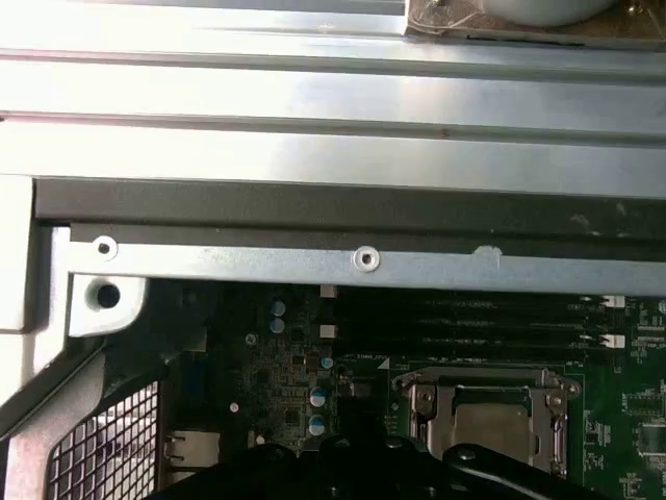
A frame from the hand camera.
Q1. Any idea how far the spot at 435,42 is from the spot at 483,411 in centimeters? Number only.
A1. 22.1

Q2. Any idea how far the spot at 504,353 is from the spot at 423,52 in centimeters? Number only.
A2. 18.8

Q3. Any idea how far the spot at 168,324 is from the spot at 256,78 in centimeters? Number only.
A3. 18.0

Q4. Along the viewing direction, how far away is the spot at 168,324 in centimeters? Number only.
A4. 13.8

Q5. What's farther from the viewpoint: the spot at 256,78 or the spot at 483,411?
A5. spot at 256,78

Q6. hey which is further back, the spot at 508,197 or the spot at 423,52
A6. spot at 423,52

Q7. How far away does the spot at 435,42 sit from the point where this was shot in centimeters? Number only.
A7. 25.9

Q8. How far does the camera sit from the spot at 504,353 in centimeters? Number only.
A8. 22.3

